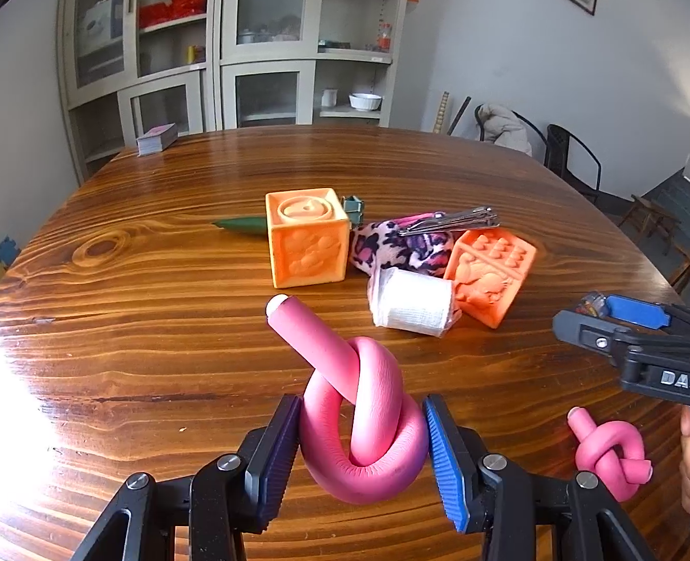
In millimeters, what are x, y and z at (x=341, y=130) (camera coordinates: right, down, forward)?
(-9, -299, 590)

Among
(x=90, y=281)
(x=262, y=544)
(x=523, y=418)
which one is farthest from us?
(x=90, y=281)

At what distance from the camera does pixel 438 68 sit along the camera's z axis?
5.116ft

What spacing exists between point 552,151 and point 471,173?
196.4cm

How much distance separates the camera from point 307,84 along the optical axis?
1260mm

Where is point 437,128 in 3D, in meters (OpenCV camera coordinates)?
(0.541, -0.932, 1.730)

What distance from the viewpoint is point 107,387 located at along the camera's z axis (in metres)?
0.156

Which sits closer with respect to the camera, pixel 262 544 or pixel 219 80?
pixel 262 544

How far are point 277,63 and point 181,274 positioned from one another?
1338 millimetres

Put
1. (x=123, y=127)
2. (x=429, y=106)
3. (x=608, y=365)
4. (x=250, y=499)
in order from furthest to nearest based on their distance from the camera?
1. (x=429, y=106)
2. (x=123, y=127)
3. (x=608, y=365)
4. (x=250, y=499)

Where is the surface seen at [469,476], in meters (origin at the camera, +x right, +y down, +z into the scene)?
(0.031, 0.048, 0.065)

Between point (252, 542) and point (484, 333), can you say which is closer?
point (252, 542)

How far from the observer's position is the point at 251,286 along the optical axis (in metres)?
0.232

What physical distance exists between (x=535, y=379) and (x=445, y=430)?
136mm

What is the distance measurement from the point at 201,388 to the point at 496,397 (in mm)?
177

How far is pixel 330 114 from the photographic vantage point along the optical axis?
1.452 metres

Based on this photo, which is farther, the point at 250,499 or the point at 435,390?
the point at 435,390

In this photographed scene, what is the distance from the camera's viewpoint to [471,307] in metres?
0.219

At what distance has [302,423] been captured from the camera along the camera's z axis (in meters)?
0.102

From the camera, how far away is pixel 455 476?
2.60 inches

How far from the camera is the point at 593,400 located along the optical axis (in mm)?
168

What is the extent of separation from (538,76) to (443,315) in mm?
2376

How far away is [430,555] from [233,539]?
0.109m
